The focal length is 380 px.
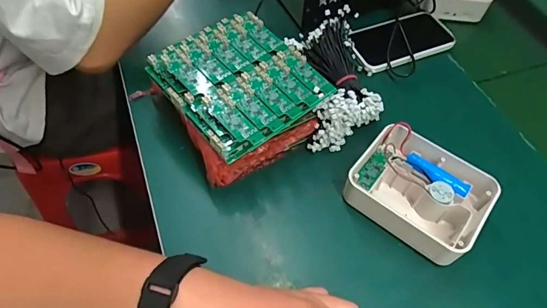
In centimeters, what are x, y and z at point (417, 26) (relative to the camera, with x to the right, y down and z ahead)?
(20.3, -18.0, 53.8)

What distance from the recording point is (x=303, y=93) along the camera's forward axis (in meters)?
0.384

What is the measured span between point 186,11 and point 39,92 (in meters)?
0.256

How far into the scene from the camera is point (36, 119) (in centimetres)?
59.4

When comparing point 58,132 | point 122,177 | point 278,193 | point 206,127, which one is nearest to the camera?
point 206,127

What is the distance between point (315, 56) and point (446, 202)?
0.757 ft

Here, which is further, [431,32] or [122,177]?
[122,177]

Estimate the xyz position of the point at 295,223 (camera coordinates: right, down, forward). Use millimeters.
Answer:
(23, 72, 395)

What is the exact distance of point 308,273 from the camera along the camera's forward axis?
365mm

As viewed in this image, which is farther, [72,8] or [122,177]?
[122,177]

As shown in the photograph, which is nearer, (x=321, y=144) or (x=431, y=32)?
(x=321, y=144)

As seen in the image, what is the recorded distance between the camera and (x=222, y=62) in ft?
1.300

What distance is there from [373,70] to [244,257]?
30.1 cm

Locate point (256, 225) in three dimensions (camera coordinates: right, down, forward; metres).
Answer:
(-0.017, 0.074, 0.394)

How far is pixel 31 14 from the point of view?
0.394m

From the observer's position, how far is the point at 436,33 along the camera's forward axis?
53.3cm

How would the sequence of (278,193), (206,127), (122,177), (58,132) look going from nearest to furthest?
(206,127)
(278,193)
(58,132)
(122,177)

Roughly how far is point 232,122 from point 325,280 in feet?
0.570

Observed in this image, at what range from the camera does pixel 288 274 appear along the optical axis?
1.190ft

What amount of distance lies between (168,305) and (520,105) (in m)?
0.519

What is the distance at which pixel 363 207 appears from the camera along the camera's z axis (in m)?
0.381

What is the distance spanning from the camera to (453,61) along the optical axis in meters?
0.526

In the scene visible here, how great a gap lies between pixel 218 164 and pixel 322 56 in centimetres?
20.5
